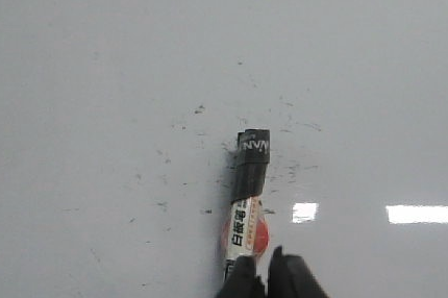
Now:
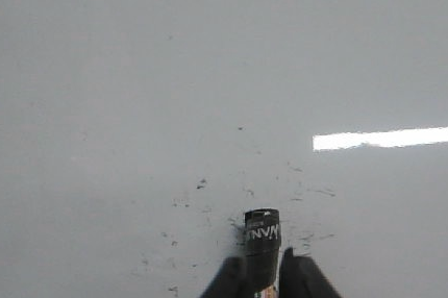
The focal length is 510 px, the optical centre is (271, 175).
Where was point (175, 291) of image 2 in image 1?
[164, 206]
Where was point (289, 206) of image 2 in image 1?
[278, 136]
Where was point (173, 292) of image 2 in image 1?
[162, 207]
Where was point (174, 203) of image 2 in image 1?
[172, 125]
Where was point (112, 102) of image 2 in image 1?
[124, 30]
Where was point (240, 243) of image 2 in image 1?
[230, 166]
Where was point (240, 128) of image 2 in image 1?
[239, 63]
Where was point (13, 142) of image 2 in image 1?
[28, 57]
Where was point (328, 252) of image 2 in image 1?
[312, 182]
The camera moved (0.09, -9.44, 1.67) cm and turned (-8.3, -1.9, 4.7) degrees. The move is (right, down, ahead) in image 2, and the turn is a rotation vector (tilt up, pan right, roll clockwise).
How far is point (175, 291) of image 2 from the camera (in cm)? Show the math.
Match in image 1: (164, 206)
Lens distortion: small
With the camera's turn undone = (164, 206) rotated by (8.3, 1.9, -4.7) degrees = (181, 140)
Disparity in y = 140 - 291 = -151 px
Pixels from centre = 140 - 175 = -35 px
Depth = (focal length × move down - pixels from centre × move ahead) / disparity = (510 × (-9.44) - (-35) × 1.67) / (-151) = (-4814.4 - (-58.45)) / (-151) = -4755.95 / (-151) = 31.5 cm
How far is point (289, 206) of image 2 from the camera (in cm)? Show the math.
Match in image 1: (278, 136)
Lens distortion: small
With the camera's turn undone = (278, 136) rotated by (8.3, 1.9, -4.7) degrees = (289, 59)
Disparity in y = 59 - 206 = -147 px
Pixels from centre = 59 - 175 = -116 px
Depth = (focal length × move down - pixels from centre × move ahead) / disparity = (510 × (-9.44) - (-116) × 1.67) / (-147) = (-4814.4 - (-193.72)) / (-147) = -4620.68 / (-147) = 31.4 cm
